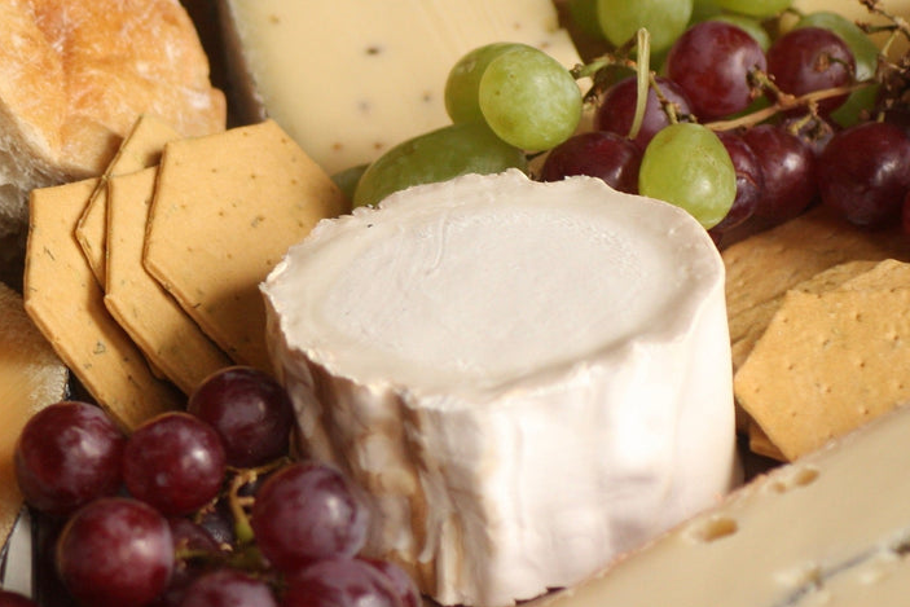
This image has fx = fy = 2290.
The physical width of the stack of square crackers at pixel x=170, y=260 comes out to 5.5 centimetres.
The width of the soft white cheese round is 8.3 centimetres.
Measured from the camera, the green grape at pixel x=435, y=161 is 51.4 centimetres away.
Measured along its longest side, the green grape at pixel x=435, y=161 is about 3.7 centimetres.
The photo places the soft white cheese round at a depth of 42.5 centimetres.
